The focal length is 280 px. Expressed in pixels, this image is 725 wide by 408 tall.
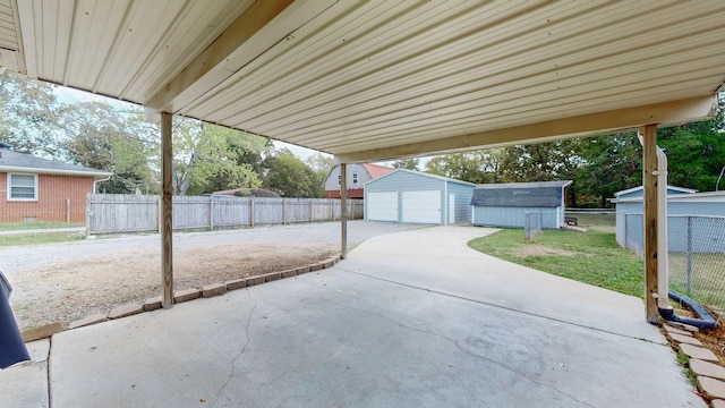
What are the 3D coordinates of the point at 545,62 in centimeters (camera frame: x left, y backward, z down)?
(-140, -214, -108)

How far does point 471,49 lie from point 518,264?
489 cm

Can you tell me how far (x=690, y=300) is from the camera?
10.4ft

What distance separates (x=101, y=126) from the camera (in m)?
15.1

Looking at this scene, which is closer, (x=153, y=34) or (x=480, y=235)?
(x=153, y=34)

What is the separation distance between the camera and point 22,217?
1057cm

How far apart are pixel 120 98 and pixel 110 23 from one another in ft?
5.41

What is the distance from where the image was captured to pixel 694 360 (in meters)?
2.09

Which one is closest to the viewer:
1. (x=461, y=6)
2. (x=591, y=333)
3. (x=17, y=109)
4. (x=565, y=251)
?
(x=461, y=6)

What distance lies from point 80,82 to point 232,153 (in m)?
12.7

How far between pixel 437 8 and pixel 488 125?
237cm

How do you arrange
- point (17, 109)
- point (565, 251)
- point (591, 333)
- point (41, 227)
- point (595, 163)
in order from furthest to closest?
point (595, 163)
point (17, 109)
point (41, 227)
point (565, 251)
point (591, 333)

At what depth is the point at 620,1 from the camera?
1.52 m

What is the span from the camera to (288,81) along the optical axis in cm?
259

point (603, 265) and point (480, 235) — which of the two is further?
point (480, 235)

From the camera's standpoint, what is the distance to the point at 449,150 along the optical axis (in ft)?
14.5

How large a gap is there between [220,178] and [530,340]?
77.8 ft

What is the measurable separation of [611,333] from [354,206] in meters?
16.0

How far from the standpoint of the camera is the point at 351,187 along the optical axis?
73.9ft

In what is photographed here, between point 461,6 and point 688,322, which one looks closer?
point 461,6

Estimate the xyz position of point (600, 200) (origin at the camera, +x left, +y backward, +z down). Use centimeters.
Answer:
(-1805, -2119, -30)

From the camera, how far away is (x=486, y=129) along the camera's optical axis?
3.85 m

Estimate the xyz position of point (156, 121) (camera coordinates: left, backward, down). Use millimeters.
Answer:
(2432, -3311, -972)
